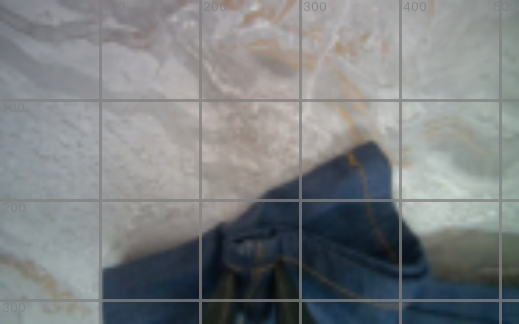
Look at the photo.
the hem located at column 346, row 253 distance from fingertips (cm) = 4.8
